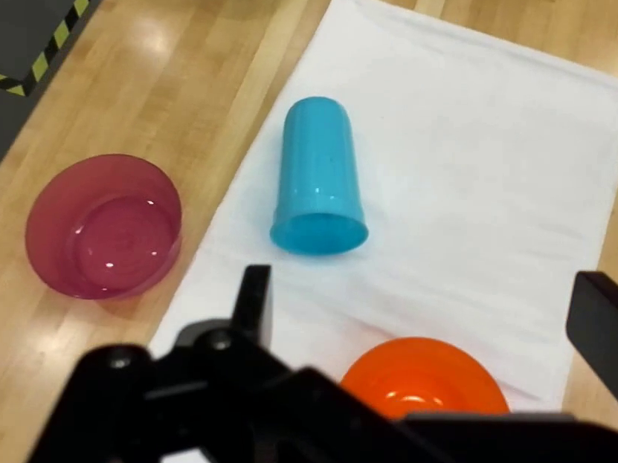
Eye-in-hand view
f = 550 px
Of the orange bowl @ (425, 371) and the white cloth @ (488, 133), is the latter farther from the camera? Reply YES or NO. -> YES.
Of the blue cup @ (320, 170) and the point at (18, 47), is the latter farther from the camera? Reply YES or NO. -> YES.
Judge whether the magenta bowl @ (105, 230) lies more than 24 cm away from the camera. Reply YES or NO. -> YES.
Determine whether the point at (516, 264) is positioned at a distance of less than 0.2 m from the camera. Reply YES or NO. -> NO.
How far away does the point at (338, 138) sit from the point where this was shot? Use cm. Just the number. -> 43.7
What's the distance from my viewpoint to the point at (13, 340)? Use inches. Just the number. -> 18.1
